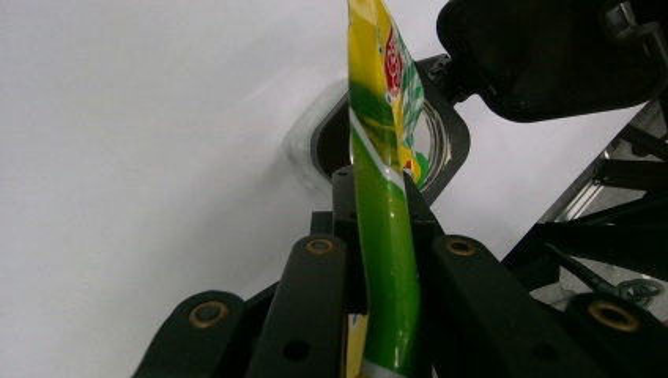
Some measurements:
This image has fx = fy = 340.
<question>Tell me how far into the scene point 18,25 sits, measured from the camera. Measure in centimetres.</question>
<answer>approximately 18.0 centimetres</answer>
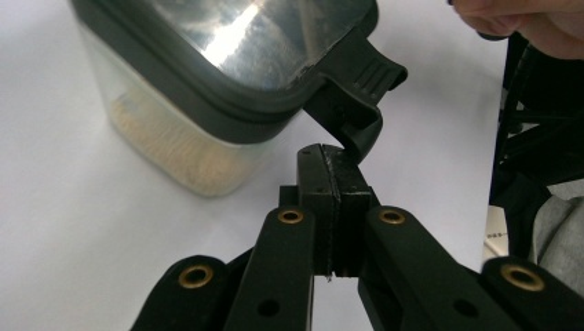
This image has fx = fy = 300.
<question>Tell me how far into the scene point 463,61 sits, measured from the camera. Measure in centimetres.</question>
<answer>approximately 26.7 centimetres</answer>
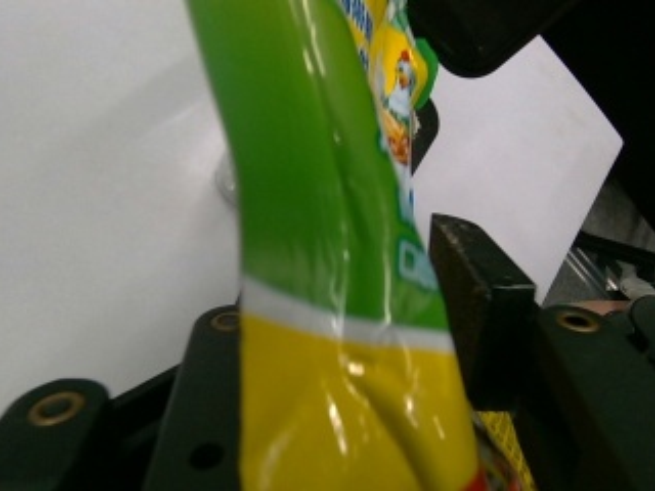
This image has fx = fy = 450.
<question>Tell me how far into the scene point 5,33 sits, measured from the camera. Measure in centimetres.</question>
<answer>approximately 21.3 centimetres</answer>
